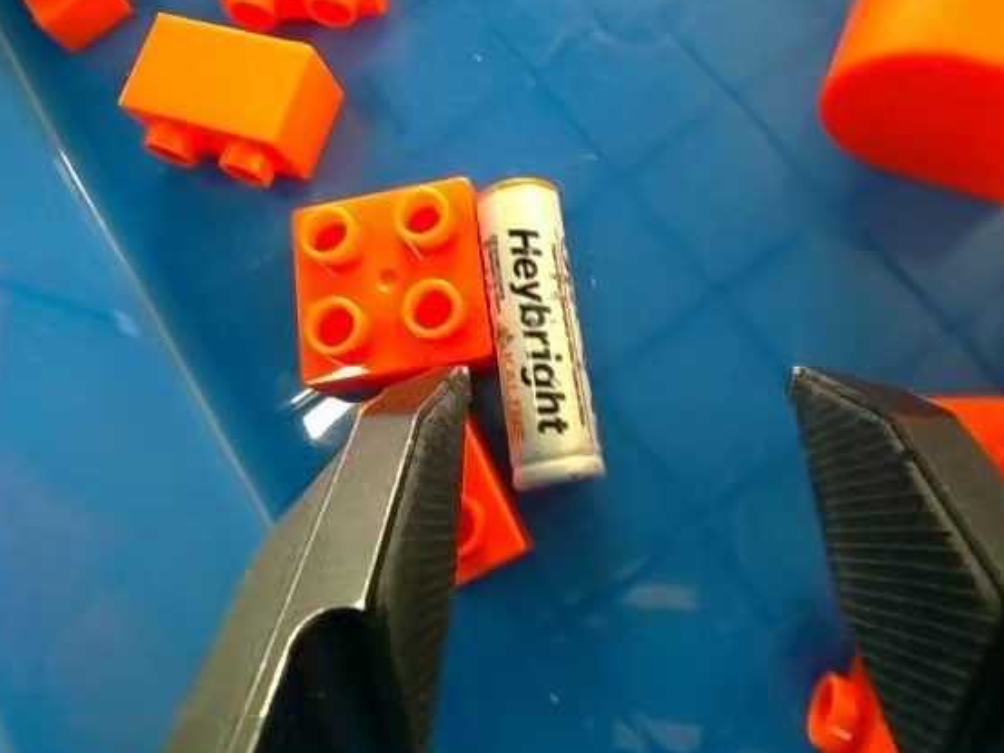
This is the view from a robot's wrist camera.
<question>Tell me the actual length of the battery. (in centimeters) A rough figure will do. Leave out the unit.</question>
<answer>5</answer>
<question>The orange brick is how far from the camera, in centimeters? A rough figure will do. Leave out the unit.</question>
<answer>12</answer>
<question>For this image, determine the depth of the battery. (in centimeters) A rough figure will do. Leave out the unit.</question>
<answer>12</answer>
